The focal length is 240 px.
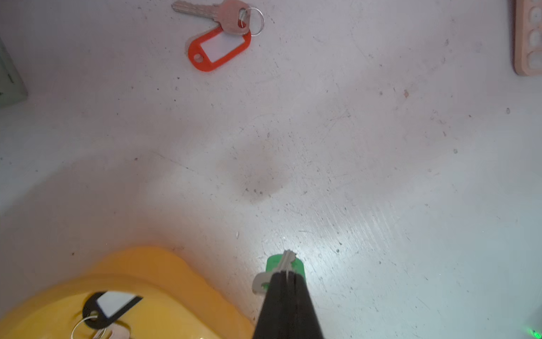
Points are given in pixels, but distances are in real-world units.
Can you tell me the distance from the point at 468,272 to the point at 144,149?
12.56 inches

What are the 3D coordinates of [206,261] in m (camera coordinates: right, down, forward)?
(-0.047, 0.064, 0.186)

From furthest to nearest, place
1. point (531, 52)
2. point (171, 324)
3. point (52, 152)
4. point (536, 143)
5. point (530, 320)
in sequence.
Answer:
point (530, 320)
point (536, 143)
point (531, 52)
point (171, 324)
point (52, 152)

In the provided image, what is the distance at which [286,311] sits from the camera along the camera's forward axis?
75 mm

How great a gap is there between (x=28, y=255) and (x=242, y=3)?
21.2 cm

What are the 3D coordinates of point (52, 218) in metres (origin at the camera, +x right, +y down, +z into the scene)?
(-0.141, 0.029, 0.163)

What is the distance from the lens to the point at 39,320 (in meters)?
0.167

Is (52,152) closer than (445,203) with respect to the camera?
Yes

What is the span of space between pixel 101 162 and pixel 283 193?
0.128 meters

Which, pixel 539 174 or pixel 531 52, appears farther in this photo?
pixel 539 174

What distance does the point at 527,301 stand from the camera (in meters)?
0.261

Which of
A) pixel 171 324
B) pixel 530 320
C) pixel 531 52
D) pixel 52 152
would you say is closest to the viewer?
pixel 52 152

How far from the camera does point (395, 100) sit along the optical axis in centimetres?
20.1

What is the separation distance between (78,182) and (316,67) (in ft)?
0.607

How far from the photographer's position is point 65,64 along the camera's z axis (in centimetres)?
15.4

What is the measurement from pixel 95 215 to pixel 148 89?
86 mm

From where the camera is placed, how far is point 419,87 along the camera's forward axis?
0.204 m

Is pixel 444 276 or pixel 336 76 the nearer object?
pixel 336 76

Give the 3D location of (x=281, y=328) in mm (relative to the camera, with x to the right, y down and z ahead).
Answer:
(3, 42, 69)

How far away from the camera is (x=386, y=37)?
0.633 feet

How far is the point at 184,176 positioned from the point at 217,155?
27mm

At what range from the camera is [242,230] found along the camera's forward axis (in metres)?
0.188

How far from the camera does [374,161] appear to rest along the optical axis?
20.4cm
